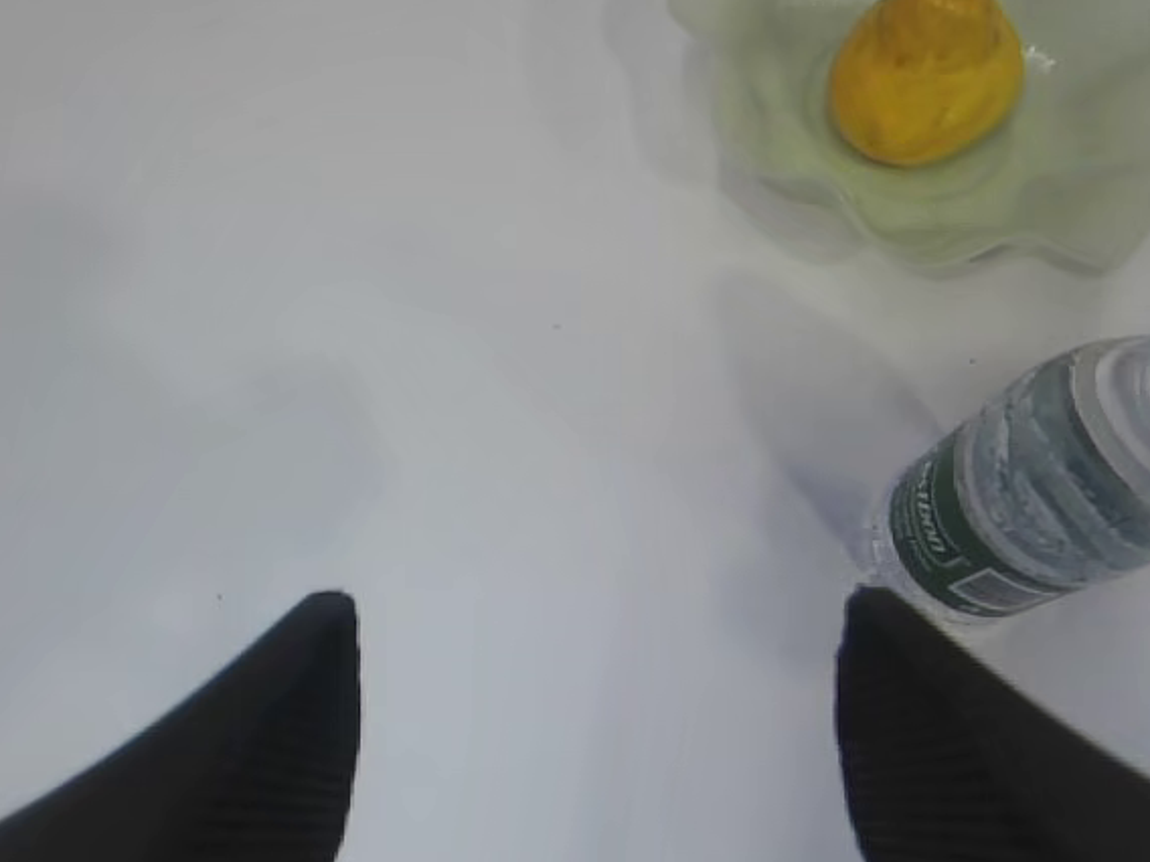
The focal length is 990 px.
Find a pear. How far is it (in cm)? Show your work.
Pixel: (926, 63)
Edge pixels: (871, 10), (981, 137)
Apparent span = √((981 − 871)² + (137 − 10)²) = 168 px
Actual span ≈ 6.7 cm
Depth = focal length × actual span / apparent span = 990 × 6.7 / 168 = 39.5 cm
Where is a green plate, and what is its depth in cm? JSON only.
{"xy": [1108, 168], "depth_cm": 41.4}
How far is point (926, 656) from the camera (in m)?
0.10
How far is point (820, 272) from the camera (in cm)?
40.9
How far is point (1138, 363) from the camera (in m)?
0.23
